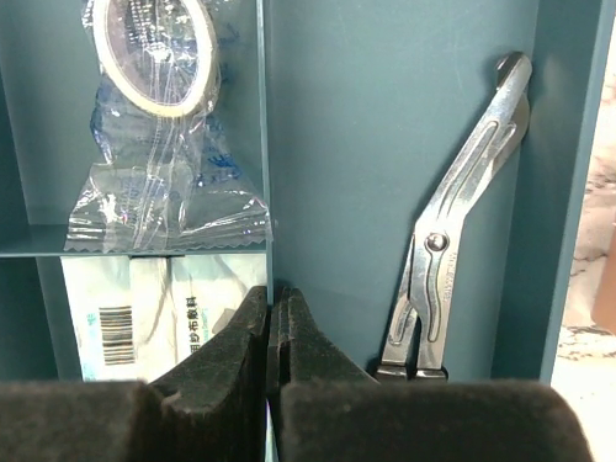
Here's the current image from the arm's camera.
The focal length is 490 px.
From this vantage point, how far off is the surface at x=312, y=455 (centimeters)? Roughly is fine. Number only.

3

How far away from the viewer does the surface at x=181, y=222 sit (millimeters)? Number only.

145

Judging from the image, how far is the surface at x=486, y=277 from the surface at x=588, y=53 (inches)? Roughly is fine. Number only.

3

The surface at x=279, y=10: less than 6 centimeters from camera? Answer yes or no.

no

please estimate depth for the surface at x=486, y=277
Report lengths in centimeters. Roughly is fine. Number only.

16

